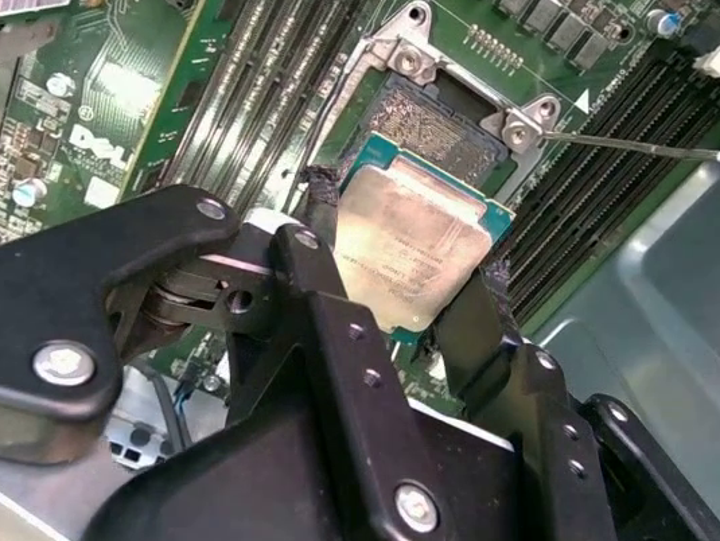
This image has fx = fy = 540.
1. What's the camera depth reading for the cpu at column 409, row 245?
About 14.3 cm.
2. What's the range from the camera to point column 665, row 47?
About 17.8 cm.
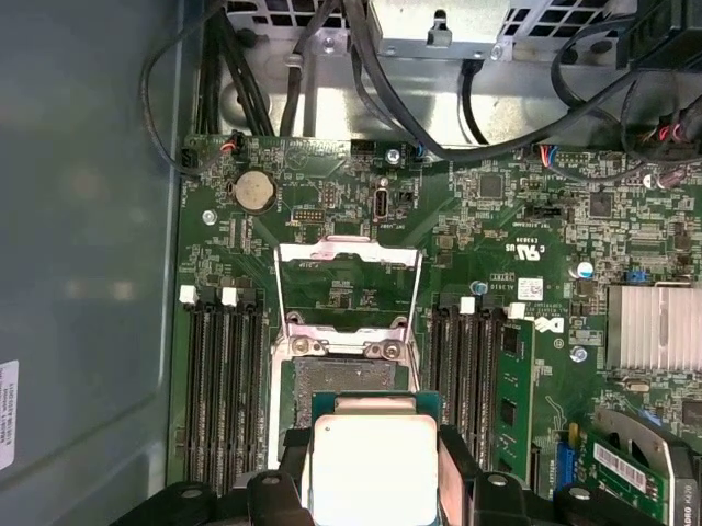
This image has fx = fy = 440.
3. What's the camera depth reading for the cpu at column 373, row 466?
About 14.6 cm.
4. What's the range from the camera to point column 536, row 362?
About 22.5 cm.
